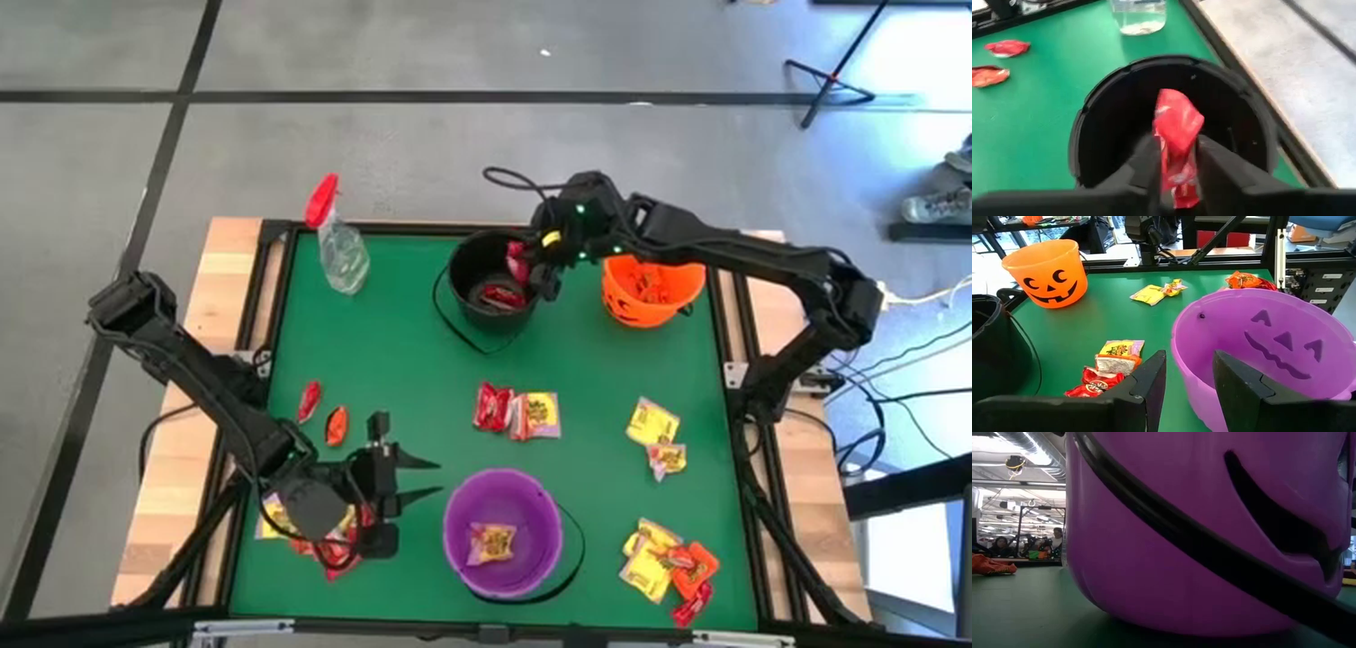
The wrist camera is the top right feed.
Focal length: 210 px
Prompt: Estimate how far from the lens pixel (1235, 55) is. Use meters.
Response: 0.368 m.

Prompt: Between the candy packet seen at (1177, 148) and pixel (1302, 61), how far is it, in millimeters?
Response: Close to 1610 mm.

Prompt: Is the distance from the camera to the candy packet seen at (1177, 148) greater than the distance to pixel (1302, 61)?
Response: no

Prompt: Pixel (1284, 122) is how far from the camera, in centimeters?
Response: Estimated at 30.6 cm.

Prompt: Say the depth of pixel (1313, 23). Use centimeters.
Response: Estimated at 155.0 cm.

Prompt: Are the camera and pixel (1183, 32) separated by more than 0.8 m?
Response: no

